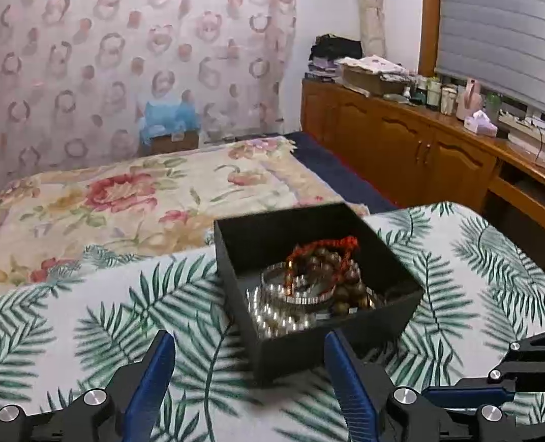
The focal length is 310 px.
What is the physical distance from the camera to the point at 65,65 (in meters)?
1.39

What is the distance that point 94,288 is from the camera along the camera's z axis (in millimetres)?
254

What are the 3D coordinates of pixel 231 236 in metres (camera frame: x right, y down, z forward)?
(-0.035, 0.013, 0.266)

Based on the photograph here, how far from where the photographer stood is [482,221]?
0.41 metres

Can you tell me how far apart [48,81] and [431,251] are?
2047 millimetres

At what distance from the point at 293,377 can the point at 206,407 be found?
0.07 m

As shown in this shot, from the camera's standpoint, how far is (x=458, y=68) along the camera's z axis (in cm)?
149.1

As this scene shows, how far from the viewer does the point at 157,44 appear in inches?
64.19

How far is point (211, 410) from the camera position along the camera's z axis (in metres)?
0.17

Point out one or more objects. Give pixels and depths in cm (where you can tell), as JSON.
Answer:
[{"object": "red cord bracelet", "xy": [350, 242]}, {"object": "floral bedspread", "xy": [150, 196], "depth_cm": 99.7}, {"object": "palm-leaf cloth", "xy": [89, 348], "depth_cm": 20.2}, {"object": "open black box", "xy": [318, 343]}, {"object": "metal bangle", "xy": [305, 285]}]

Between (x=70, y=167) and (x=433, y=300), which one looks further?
(x=70, y=167)

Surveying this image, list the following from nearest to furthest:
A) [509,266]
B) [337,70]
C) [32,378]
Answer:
[32,378] → [509,266] → [337,70]

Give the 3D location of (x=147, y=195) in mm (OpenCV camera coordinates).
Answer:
(-421, -93, 1003)

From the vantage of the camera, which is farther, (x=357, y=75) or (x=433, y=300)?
(x=357, y=75)

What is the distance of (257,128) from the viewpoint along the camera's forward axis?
2155 mm

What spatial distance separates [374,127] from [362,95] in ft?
0.70

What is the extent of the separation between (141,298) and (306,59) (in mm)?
2279

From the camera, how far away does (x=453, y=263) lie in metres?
0.32
